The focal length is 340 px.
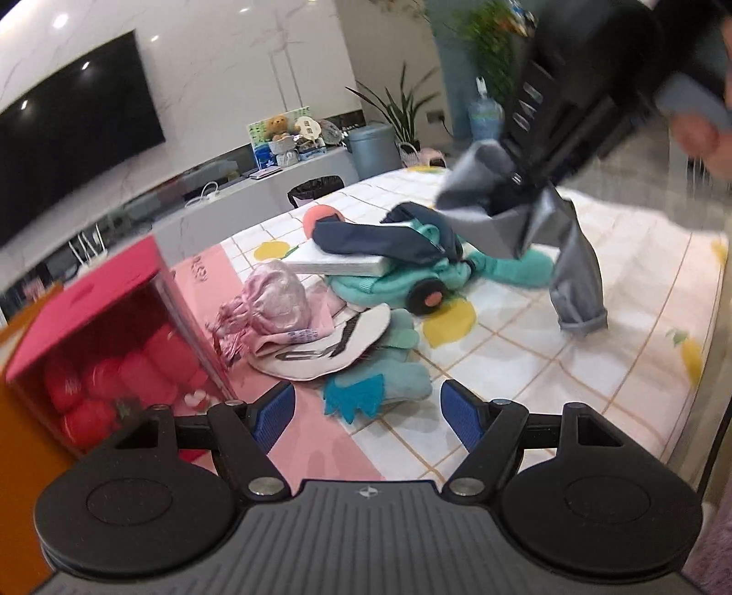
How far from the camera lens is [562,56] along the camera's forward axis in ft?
0.22

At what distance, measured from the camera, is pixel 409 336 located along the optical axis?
0.20 metres

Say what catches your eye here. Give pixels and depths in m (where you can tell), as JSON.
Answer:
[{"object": "grey cloth", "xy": [571, 260], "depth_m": 0.168}, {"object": "white cap", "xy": [329, 347]}, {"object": "pink drawstring pouch", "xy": [275, 298], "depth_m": 0.246}]

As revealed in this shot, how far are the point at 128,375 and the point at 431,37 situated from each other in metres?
2.74

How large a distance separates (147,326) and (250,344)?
0.317 feet

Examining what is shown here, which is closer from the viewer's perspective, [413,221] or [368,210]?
[413,221]

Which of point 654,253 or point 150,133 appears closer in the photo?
point 654,253

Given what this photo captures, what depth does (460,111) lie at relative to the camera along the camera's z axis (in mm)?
2321

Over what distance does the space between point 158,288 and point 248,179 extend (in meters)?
1.73

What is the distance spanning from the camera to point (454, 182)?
0.584 ft

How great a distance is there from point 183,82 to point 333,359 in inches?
74.59

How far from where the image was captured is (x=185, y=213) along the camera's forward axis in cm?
146.3

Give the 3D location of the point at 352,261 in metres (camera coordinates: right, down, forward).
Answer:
(-0.012, -0.036, 0.261)

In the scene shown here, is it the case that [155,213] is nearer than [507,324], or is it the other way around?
[507,324]

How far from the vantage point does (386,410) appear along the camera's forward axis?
7.75 inches

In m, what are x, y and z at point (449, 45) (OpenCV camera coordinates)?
(0.624, -1.998, 1.990)

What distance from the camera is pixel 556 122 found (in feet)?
0.32

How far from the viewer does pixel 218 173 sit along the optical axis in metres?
1.66
